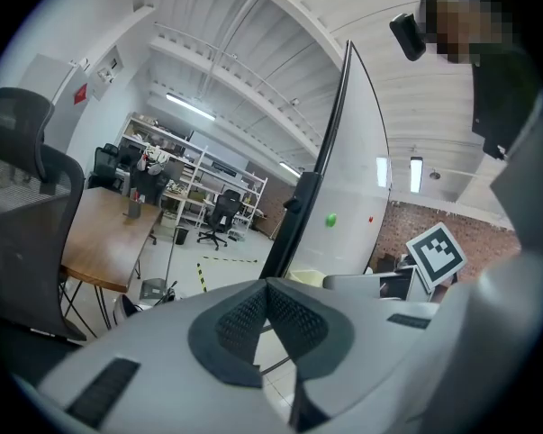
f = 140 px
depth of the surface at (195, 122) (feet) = 11
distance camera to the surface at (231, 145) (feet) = 14
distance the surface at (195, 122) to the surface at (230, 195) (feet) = 10
